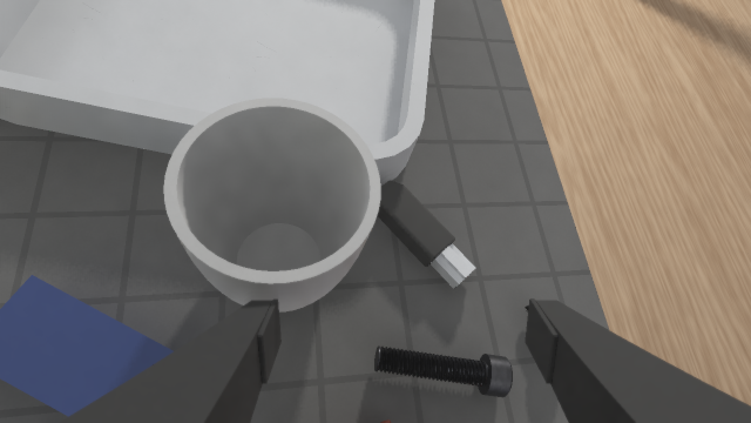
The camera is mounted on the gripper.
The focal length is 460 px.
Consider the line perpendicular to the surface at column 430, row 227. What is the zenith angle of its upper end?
roughly 0 degrees

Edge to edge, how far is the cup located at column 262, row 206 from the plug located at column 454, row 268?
roughly 0.024 m

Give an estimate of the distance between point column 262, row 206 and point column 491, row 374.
roughly 0.113 m

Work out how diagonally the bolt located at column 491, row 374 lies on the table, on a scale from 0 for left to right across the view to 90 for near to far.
roughly 6 degrees

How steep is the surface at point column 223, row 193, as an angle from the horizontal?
roughly 81 degrees

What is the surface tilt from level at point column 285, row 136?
roughly 88 degrees

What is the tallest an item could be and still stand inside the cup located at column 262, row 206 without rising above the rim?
roughly 0.067 m

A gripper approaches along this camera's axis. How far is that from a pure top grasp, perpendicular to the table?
roughly 28 degrees

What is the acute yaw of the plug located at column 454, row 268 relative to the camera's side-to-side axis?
roughly 47 degrees

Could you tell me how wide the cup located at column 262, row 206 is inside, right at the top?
roughly 0.055 m

